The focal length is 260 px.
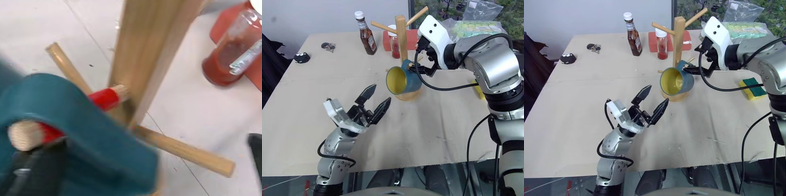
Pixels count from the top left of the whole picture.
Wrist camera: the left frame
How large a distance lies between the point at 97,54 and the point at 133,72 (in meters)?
0.23

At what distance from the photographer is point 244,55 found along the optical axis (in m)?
0.30

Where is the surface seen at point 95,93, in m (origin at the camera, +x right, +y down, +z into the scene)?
(-0.016, -0.002, 0.111)

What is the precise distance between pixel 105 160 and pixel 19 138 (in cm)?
3.1

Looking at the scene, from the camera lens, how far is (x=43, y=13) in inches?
14.46

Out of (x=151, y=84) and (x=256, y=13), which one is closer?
(x=151, y=84)

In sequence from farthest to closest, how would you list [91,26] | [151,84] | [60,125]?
[91,26]
[151,84]
[60,125]

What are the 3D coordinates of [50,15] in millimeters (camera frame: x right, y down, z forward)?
(-114, -118, 369)

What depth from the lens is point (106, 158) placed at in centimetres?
9.0

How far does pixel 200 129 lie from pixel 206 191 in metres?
0.07

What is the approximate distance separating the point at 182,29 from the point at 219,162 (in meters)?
0.07

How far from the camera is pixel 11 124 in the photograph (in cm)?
7.6

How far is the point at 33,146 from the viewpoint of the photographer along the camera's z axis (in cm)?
7.5

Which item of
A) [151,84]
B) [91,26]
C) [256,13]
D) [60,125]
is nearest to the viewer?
[60,125]

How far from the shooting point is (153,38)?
0.10 meters

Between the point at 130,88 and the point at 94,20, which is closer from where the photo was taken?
the point at 130,88

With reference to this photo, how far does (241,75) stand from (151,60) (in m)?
0.26

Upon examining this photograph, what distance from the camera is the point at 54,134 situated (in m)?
0.08

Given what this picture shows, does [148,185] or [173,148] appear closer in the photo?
[148,185]

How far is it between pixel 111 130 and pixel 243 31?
0.811 feet

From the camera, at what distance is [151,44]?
103mm

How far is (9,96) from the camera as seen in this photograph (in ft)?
0.26

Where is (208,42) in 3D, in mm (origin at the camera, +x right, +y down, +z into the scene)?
(117, -84, 387)
